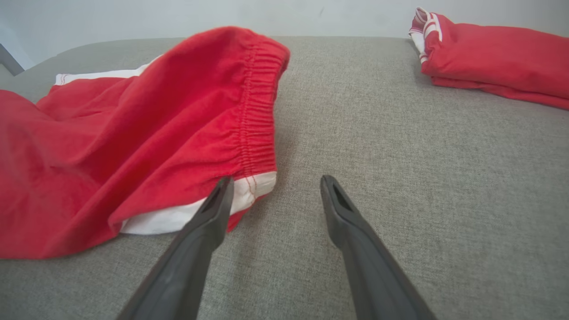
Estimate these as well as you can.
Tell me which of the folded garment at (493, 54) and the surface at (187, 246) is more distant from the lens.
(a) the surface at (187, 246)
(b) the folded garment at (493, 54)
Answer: (b)
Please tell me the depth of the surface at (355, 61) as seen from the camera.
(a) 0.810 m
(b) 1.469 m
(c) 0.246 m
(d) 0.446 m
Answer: (c)
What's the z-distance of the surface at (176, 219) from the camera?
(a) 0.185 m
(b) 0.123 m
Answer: (b)
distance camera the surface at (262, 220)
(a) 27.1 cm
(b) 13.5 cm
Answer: (b)
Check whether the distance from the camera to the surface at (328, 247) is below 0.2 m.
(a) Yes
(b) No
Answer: (a)
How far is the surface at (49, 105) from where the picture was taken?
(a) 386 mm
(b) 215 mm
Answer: (b)
